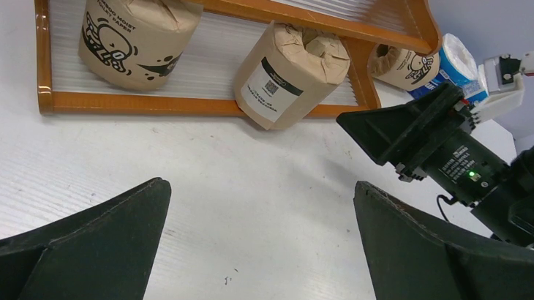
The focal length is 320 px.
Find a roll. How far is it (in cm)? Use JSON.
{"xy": [137, 29], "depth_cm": 27.4}
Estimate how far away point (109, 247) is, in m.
0.096
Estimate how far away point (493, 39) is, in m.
0.676
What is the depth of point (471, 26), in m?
0.665
